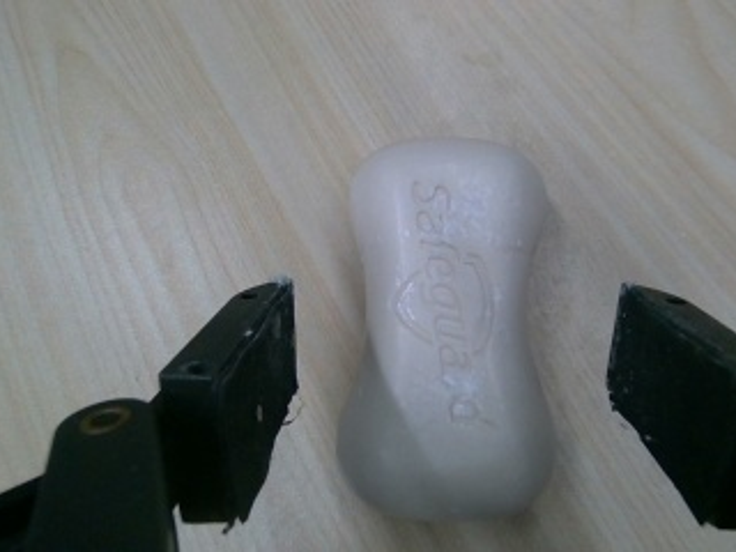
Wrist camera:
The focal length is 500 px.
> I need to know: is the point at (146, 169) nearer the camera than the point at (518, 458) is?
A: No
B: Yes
A
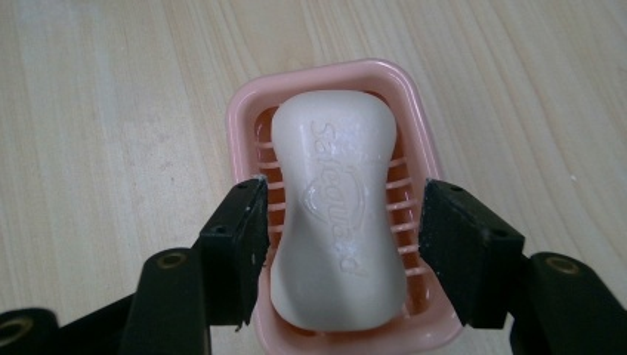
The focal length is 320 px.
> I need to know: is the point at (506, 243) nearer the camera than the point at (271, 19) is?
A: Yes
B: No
A
